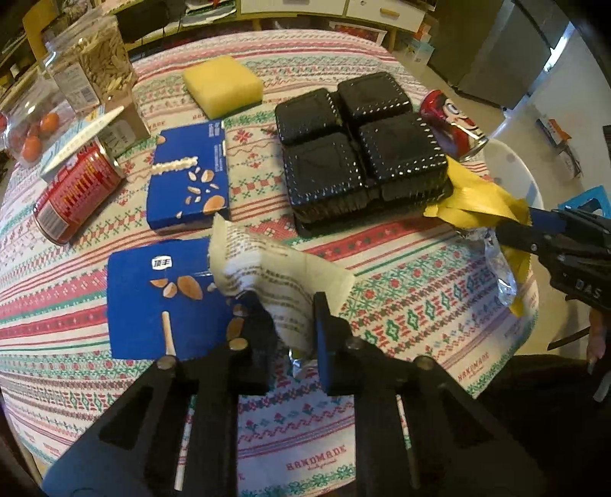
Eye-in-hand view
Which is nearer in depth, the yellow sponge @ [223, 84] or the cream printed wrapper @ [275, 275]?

the cream printed wrapper

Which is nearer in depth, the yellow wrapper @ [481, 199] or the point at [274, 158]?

the yellow wrapper @ [481, 199]

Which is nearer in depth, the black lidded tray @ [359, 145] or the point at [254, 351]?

the point at [254, 351]

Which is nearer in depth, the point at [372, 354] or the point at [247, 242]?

the point at [372, 354]

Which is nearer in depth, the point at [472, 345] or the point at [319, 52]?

the point at [472, 345]

